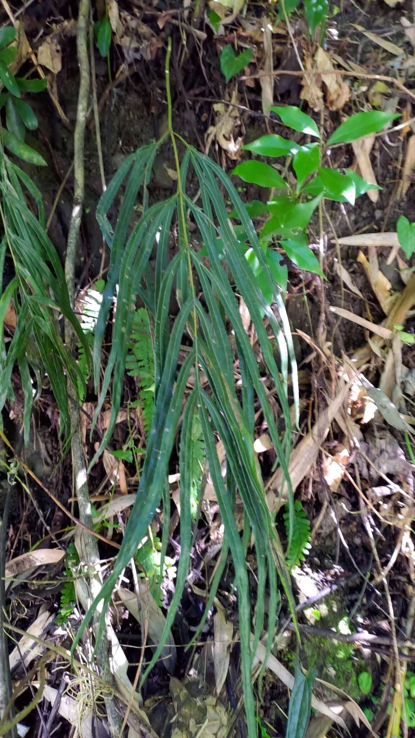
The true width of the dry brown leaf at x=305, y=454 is 25 millimetres.
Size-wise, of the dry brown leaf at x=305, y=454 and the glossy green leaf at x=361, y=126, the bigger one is the dry brown leaf.
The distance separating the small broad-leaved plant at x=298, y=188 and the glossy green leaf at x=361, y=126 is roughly 74 millimetres.
